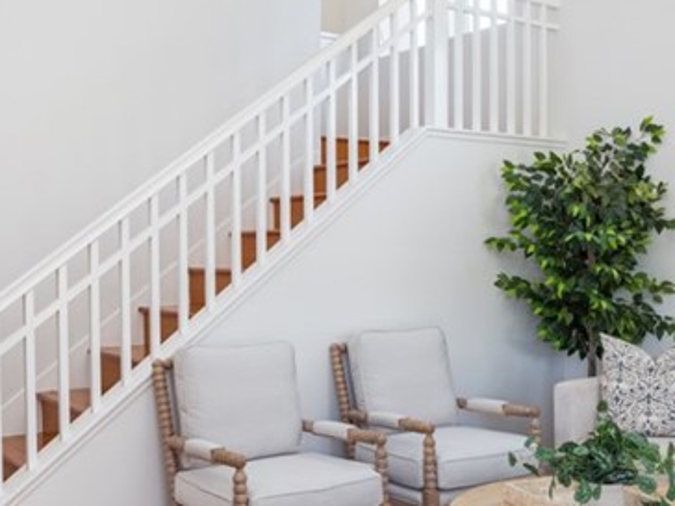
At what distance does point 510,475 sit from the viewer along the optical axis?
4.12 m

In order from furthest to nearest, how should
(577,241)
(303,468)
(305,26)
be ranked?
(305,26)
(577,241)
(303,468)

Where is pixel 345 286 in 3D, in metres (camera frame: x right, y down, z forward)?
(0.05, 0.17, 4.58)

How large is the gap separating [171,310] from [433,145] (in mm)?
1617

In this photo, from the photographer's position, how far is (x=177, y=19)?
18.0ft

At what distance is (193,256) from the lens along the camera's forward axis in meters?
5.52

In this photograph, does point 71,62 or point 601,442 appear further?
point 71,62

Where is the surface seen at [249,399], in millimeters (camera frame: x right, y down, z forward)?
(-365, 628, 3956)

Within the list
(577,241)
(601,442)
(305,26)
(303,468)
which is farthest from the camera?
(305,26)

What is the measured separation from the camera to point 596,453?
2.80m

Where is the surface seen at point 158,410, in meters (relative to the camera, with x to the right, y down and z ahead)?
(-0.74, 0.66, 3.91)

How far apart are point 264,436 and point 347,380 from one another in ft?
2.09

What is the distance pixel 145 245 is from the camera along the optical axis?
5.35m

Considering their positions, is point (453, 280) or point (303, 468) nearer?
point (303, 468)

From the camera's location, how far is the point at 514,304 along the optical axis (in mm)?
5232

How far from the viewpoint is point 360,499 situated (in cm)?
357

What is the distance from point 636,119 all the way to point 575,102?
0.47 m

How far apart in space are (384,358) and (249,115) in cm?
131

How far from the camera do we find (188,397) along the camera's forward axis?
384 centimetres

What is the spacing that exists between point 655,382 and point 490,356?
41.8 inches

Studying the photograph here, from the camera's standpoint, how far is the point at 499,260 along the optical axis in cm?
516

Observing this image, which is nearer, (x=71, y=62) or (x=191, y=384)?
(x=191, y=384)

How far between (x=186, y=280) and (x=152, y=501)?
3.15 ft
